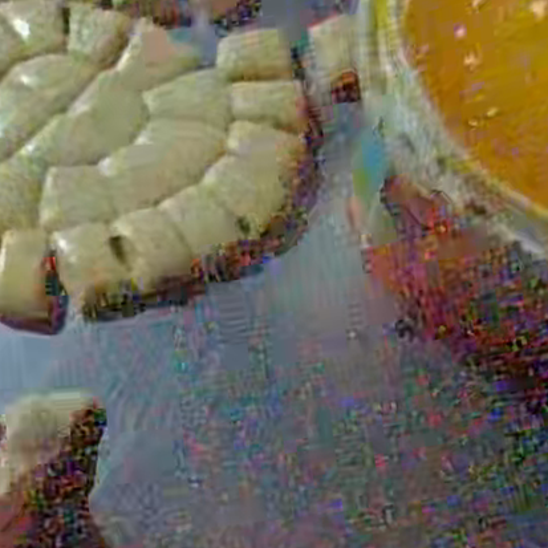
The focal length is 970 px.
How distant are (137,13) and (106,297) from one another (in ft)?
0.564

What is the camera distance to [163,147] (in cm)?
53.8

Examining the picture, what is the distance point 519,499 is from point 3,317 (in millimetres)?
279

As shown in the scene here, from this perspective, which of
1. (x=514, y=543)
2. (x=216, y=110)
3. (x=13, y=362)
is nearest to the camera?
(x=514, y=543)

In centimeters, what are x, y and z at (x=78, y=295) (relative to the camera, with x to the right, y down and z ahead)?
(-10.4, 1.1, 51.1)

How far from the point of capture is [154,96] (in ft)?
1.809

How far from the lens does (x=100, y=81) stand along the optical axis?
552 mm

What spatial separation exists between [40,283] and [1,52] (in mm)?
138

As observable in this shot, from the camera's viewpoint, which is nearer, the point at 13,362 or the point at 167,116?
the point at 13,362

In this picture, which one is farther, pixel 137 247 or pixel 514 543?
pixel 137 247

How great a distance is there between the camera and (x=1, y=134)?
0.531 metres

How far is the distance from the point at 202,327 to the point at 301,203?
0.272ft

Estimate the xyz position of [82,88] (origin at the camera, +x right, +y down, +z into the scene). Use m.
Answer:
(-0.108, -0.104, 0.549)

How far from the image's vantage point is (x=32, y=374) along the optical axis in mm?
484

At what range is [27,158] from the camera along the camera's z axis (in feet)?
1.734

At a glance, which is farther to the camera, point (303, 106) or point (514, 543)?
point (303, 106)

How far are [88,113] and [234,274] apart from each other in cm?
12.7

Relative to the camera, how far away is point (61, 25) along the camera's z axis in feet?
1.833

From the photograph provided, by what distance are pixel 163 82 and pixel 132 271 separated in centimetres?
11.4

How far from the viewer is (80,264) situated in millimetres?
515

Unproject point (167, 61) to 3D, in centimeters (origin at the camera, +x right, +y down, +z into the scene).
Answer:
(-6.1, -12.1, 56.3)

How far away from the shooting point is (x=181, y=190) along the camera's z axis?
529mm

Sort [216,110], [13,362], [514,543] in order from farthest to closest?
[216,110] > [13,362] > [514,543]
